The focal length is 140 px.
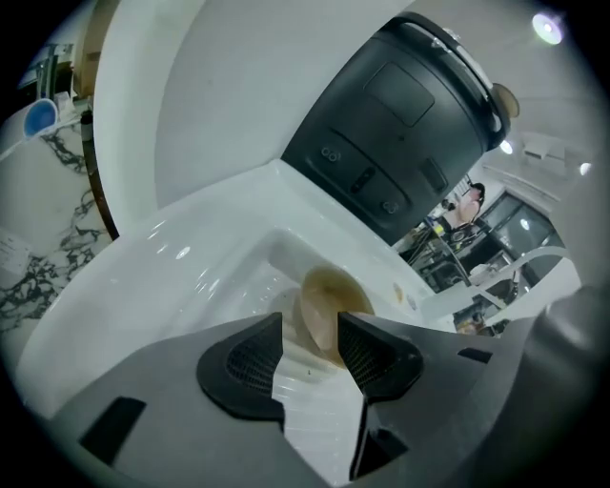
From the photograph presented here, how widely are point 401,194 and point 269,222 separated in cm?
39.3

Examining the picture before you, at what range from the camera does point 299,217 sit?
0.195 meters

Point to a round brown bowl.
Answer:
(329, 303)

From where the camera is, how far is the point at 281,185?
200 millimetres

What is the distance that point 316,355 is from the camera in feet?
0.432

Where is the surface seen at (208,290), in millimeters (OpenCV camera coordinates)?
(-70, 34, 87)

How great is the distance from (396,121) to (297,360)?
0.498 meters

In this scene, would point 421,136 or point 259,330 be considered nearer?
point 259,330

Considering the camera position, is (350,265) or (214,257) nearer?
(214,257)

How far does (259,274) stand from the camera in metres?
0.163

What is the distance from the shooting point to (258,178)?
0.174m

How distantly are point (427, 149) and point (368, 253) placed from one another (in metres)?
0.337

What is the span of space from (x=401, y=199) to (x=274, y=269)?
1.328ft

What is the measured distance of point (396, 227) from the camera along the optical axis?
42.9 cm

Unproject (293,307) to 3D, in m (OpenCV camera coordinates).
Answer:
(-0.018, 0.076, 0.160)

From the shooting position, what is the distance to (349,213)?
0.806ft

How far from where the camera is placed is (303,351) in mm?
129

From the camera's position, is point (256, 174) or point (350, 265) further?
point (350, 265)
